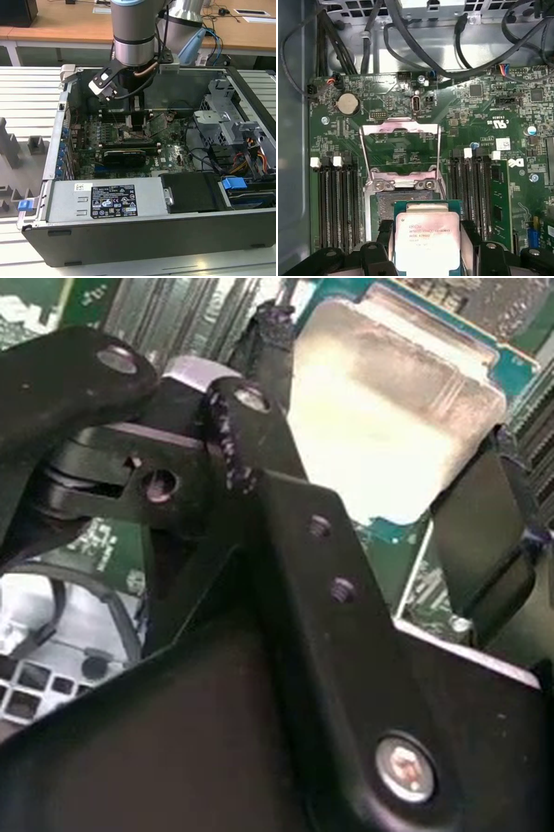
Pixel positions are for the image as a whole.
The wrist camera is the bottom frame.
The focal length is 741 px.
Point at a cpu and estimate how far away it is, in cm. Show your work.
Pixel: (392, 390)
Opposite edges: (292, 349), (470, 456)
Size in the image = sqrt((470 - 292)**2 + (456 - 349)**2) = 208 px
Physical size ~ 4.2 cm
Distance from the camera = focal length * physical size / size in the image = 741 * 4.2 / 208 = 15.0 cm
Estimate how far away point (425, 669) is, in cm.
8.5
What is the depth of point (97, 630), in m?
0.297
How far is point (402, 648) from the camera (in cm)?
7.5
